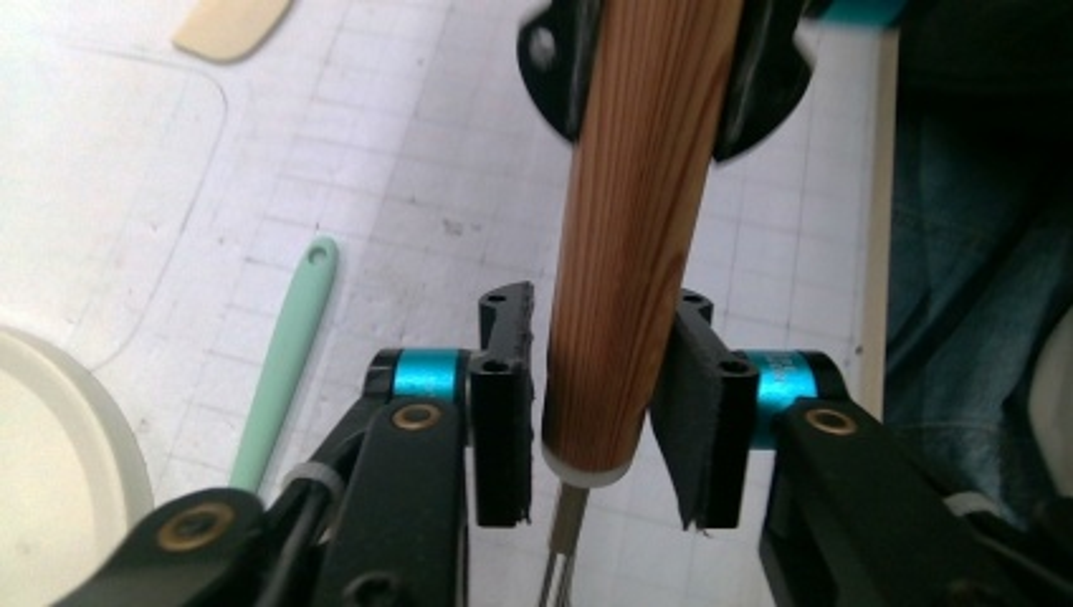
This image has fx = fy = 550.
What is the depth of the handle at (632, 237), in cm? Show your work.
Physical size ≈ 1.6 cm
Edge pixels: (565, 224), (687, 249)
Apparent size = √((687 − 565)² + (249 − 224)²) = 125 px
Distance = focal length × physical size / apparent size = 550 × 1.6 / 125 = 7.0 cm
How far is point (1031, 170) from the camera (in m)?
0.28
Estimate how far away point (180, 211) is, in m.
0.23
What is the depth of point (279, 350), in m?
0.20
